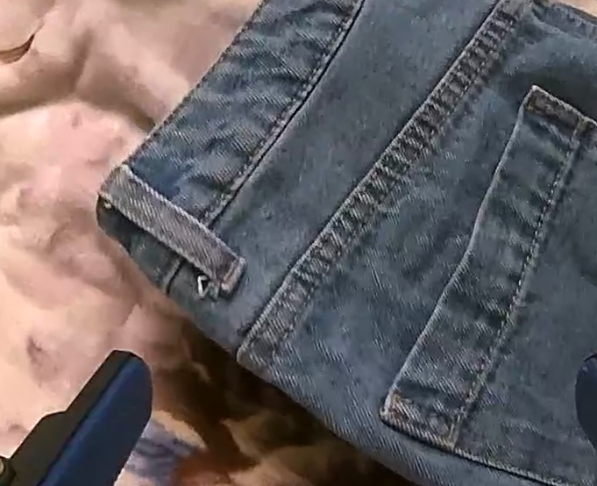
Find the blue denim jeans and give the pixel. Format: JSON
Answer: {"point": [445, 209]}
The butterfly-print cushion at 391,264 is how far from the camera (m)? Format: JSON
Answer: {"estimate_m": null}
